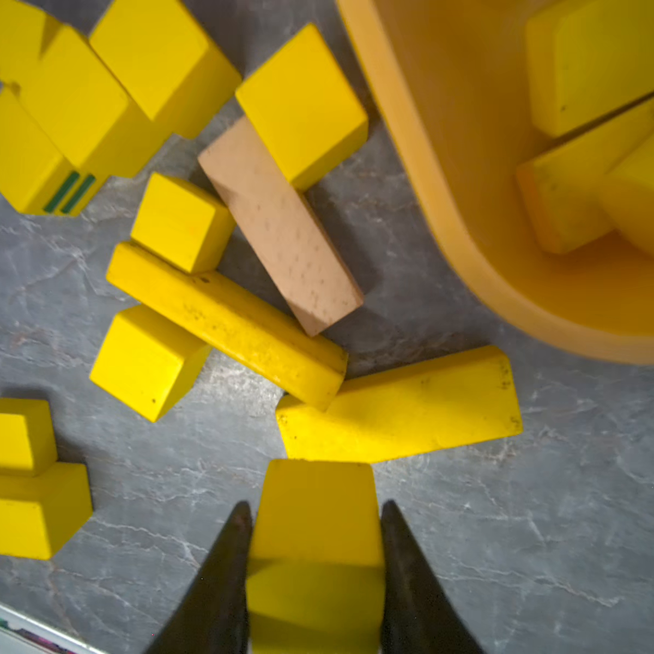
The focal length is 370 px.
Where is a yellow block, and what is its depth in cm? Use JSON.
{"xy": [297, 98], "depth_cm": 11.0}
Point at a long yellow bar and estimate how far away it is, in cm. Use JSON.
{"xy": [203, 303], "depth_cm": 12.7}
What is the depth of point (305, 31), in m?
0.106
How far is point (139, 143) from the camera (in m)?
0.136
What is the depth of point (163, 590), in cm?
19.4
